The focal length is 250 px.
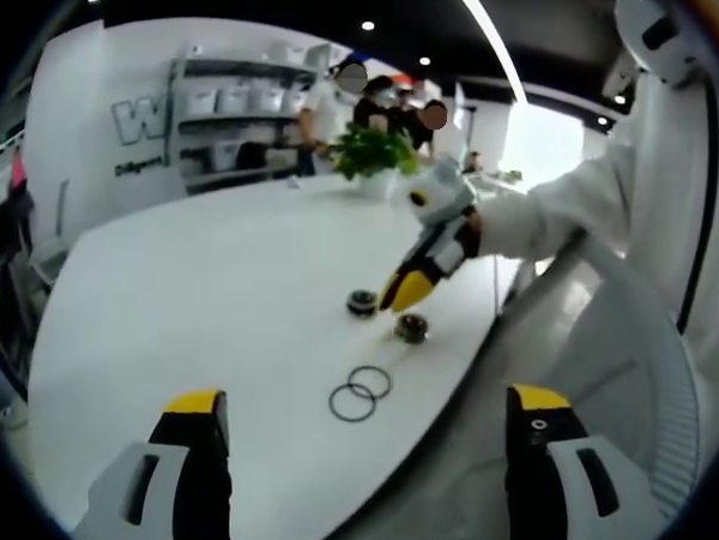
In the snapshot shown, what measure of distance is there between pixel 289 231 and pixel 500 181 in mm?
3998

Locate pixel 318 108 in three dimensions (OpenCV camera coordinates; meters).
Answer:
(-0.279, -1.083, 1.451)

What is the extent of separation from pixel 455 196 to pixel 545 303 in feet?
0.64

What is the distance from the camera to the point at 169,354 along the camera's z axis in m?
0.23

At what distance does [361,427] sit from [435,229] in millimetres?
243

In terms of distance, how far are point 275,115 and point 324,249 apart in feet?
6.87

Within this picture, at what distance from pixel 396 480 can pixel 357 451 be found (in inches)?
1.66

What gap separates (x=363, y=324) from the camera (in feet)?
1.06

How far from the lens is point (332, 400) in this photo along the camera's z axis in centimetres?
22.0

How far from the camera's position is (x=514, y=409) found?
83 millimetres

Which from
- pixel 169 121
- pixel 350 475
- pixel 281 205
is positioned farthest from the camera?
pixel 169 121

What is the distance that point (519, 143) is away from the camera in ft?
12.68

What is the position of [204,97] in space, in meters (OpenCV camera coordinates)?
(-1.239, -1.377, 1.403)

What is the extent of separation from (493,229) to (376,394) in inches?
9.35

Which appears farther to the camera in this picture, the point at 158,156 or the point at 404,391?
the point at 158,156

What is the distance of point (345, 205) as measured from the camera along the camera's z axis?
852 mm

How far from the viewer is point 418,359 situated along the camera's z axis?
27.6cm

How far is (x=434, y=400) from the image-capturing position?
0.740ft

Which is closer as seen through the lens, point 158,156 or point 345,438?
point 345,438

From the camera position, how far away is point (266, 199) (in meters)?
0.87

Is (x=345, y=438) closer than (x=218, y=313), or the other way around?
(x=345, y=438)

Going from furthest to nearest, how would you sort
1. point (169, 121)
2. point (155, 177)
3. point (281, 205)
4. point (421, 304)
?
point (169, 121) → point (155, 177) → point (281, 205) → point (421, 304)

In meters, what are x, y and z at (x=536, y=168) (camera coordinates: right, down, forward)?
(3.426, -1.986, 3.796)
